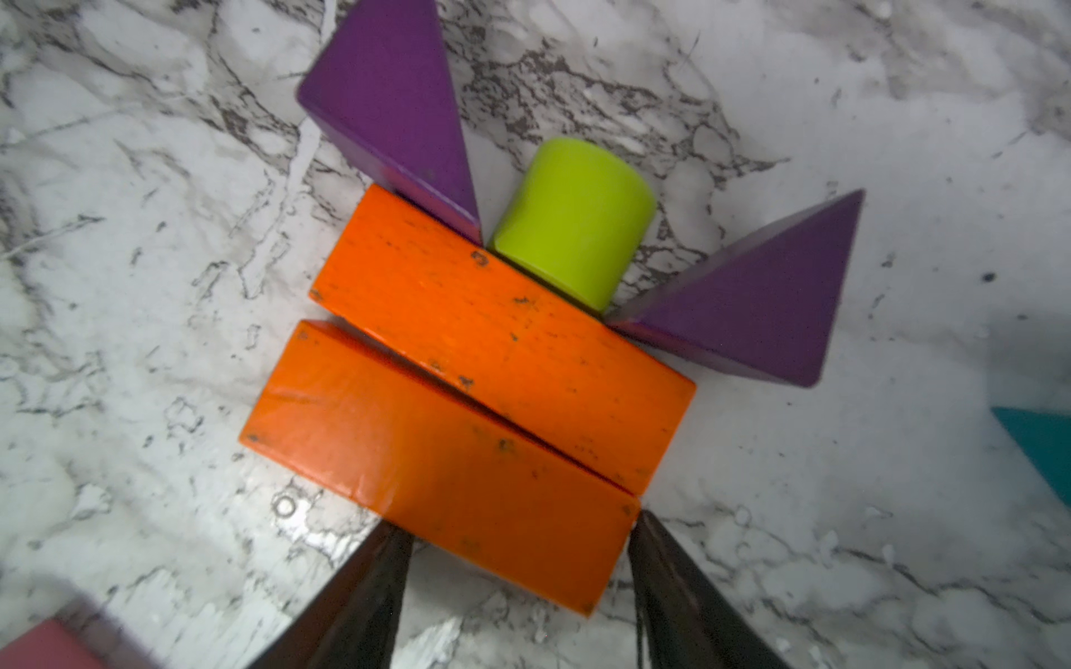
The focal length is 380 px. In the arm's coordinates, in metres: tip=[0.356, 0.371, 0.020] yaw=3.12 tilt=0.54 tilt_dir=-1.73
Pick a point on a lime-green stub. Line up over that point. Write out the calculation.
Lime-green stub: at (570, 223)
Where the gripper would land: (527, 542)
Gap right in the image ≈ 0.007 m
Gap up in the image ≈ 0.072 m
Image right, in the arm's axes = (cos(yaw), sin(yaw)) = (cos(3.12), sin(3.12)) = (-1.000, 0.022)
Image up, in the arm's axes = (-sin(yaw), cos(yaw)) = (-0.022, -1.000)
Move = gap right * image right + gap up * image up = 0.007 * (-1.000, 0.022) + 0.072 * (-0.022, -1.000) = (-0.009, -0.072) m
Goal = tip + move = (0.356, 0.371) + (-0.009, -0.072) = (0.347, 0.299) m
Distance to move = sqrt((-0.009)^2 + (-0.072)^2) = 0.073 m
Lined up before moving (within 0.02 m)? 0.073 >= 0.02, so no
